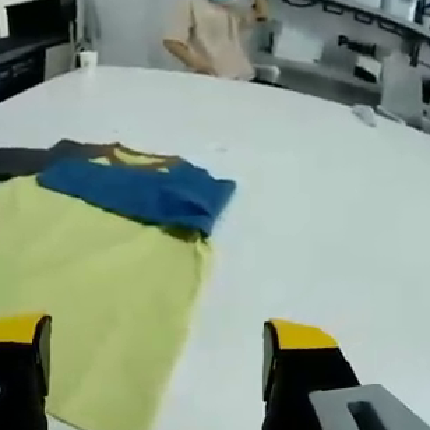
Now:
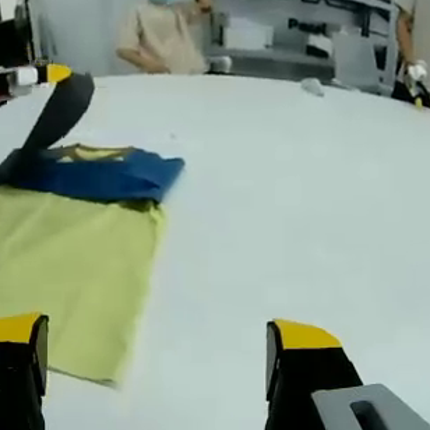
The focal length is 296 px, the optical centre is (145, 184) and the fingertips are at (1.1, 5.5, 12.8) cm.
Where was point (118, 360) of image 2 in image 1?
[143, 419]
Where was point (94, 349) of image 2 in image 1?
[118, 402]
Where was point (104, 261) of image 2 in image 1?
[137, 298]
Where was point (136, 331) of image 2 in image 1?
[166, 385]
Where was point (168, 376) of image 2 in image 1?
out of view
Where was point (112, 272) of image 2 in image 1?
[145, 311]
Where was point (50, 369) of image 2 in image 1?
[66, 418]
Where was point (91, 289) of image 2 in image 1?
[120, 327]
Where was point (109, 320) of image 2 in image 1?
[138, 369]
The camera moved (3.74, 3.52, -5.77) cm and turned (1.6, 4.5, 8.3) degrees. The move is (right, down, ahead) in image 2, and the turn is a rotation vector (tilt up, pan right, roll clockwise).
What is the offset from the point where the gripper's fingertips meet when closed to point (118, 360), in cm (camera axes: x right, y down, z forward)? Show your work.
Same point in image 1: (143, 419)
Lens distortion: too large to triangulate
Depth by eye ≈ 24.3 cm
Right of the camera ≈ -2.5 cm
Down from the camera ≈ 16.6 cm
Offset = (right, down, depth) - fingertips = (-2.5, 16.6, 24.3) - (1.1, 5.5, 12.8) = (-3.6, 11.1, 11.5) cm
Between the fingers? no
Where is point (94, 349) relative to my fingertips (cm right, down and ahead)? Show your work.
Same point in image 1: (118, 402)
Lens distortion: too large to triangulate
Depth by eye ≈ 25.4 cm
Right of the camera ≈ -5.0 cm
Down from the camera ≈ 16.1 cm
Offset = (right, down, depth) - fingertips = (-5.0, 16.1, 25.4) - (1.1, 5.5, 12.8) = (-6.1, 10.6, 12.6) cm
Between the fingers? no
